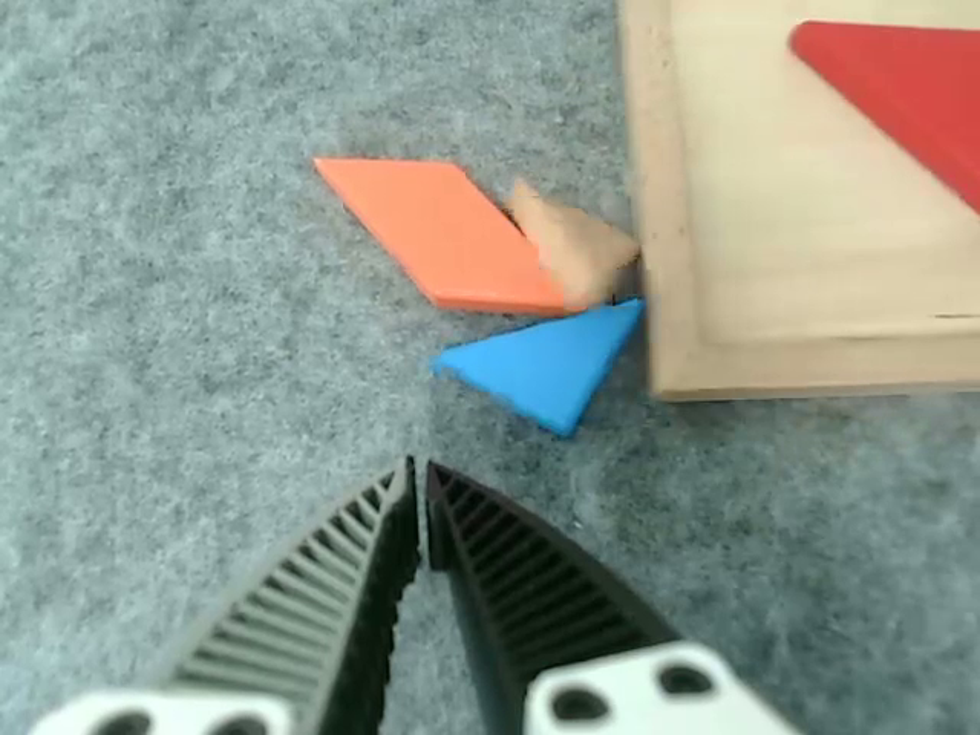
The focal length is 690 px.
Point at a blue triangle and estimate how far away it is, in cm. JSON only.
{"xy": [545, 368], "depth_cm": 14.7}
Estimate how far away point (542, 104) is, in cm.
17.5
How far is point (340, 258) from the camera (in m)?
0.169
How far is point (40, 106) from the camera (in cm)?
18.8
